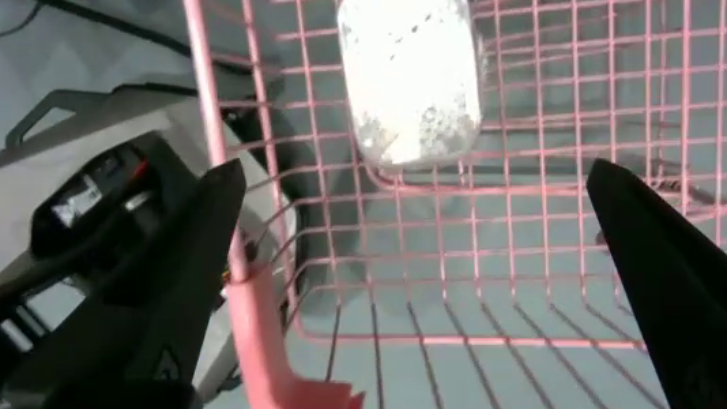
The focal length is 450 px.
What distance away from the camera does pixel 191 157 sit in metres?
0.755

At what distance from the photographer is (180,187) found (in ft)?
2.502

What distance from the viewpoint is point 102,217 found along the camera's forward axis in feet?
2.606

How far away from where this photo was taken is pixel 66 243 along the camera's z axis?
2.637 feet

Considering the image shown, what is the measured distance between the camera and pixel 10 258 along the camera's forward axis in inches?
33.13
